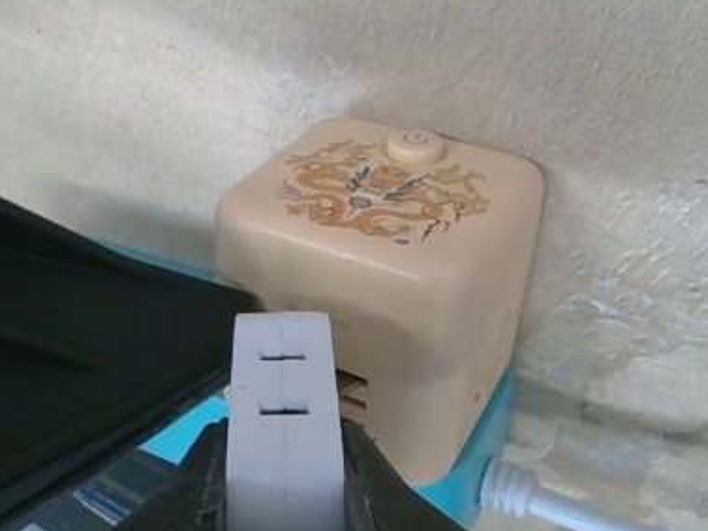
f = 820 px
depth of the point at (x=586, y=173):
18.4 centimetres.
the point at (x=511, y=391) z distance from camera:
22.1 centimetres.
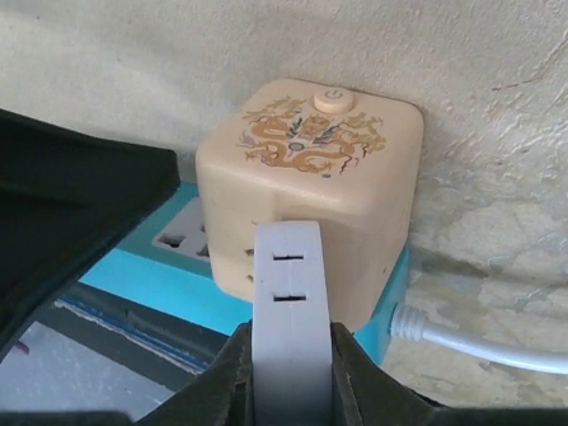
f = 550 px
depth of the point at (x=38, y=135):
16.9 centimetres.
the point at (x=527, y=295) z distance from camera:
20.5 centimetres.
